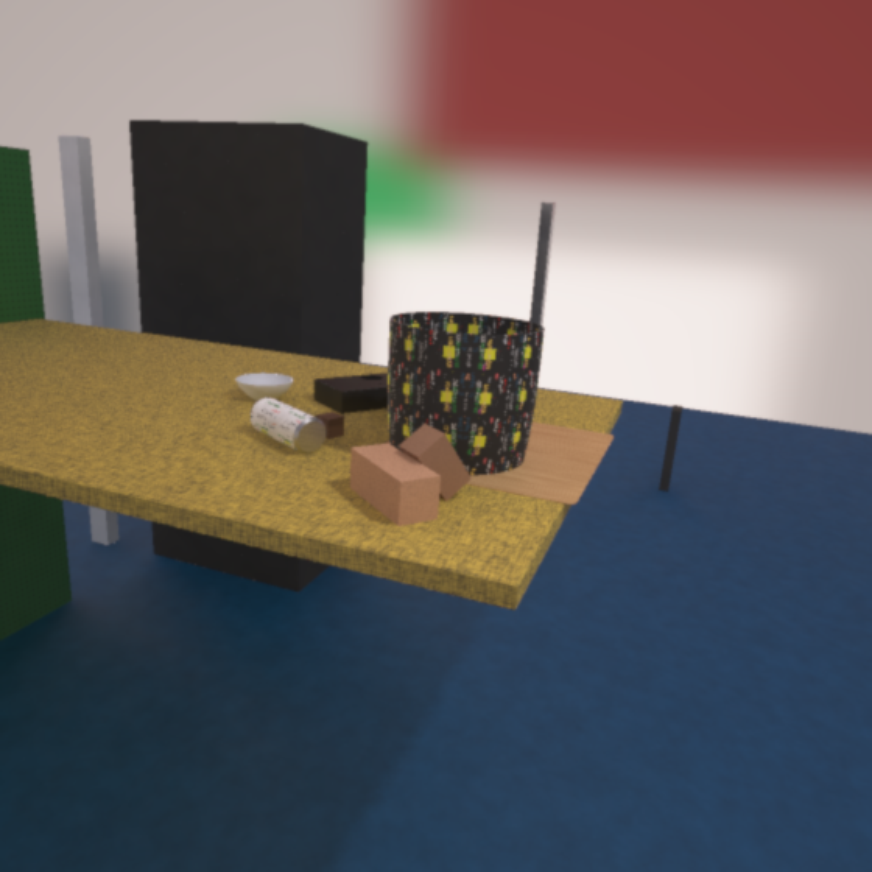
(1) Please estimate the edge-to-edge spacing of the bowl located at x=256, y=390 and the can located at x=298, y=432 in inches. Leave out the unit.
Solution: 5
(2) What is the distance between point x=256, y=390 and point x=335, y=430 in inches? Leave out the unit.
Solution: 9
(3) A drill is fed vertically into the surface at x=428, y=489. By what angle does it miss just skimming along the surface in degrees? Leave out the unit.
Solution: 0
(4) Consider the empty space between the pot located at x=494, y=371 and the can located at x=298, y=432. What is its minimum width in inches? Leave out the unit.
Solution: 4
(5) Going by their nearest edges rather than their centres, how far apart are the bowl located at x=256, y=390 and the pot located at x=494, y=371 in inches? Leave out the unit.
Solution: 10
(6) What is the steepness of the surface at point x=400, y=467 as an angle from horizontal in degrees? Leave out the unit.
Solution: 0
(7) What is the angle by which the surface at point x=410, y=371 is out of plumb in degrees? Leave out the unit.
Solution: 1
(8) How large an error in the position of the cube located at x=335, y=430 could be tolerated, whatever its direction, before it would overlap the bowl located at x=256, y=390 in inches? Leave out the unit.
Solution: 7
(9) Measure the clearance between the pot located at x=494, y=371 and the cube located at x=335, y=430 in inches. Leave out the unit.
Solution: 3
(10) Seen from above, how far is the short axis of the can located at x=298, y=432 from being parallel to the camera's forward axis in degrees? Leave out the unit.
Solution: 49
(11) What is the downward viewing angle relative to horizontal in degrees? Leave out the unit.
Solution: 17
